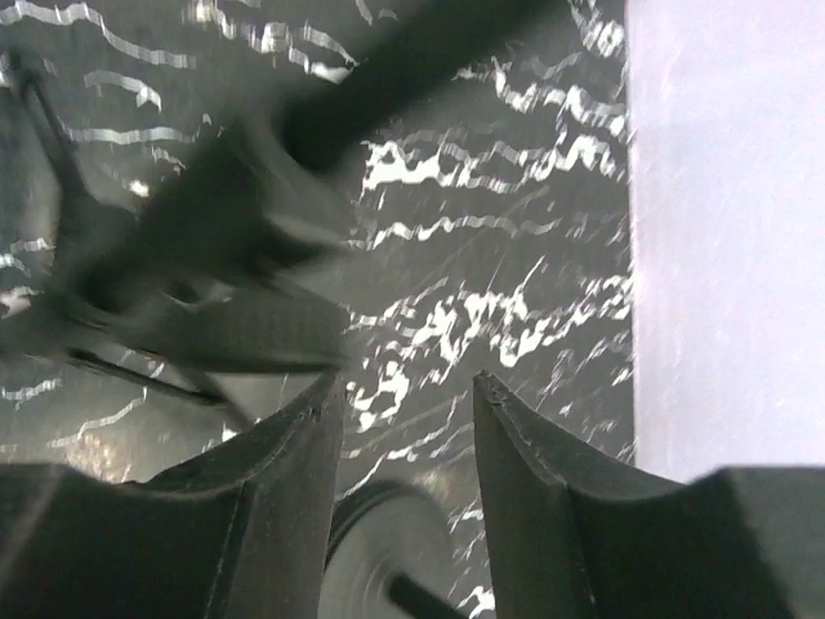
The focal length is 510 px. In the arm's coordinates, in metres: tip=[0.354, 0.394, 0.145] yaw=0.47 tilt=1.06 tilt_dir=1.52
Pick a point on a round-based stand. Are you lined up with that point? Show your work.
Round-based stand: at (391, 551)
Spot straight below the gripper: (235, 353)
Error right in the image ≈ 0.102 m
Error up in the image ≈ -0.128 m
Image right, in the arm's axes = (cos(yaw), sin(yaw)) = (cos(0.47), sin(0.47)) = (0.892, 0.453)
Image up, in the arm's axes = (-sin(yaw), cos(yaw)) = (-0.453, 0.892)
Move = error right × image right + error up × image up = 0.102 × (0.892, 0.453) + (-0.128) × (-0.453, 0.892) = (0.149, -0.068) m
Goal = tip + move = (0.354, 0.394) + (0.149, -0.068) = (0.503, 0.326) m
Length of the move = √(0.149² + (-0.068)²) = 0.164 m
Lined up (within 0.02 m)? 0.164 ≥ 0.02, so no
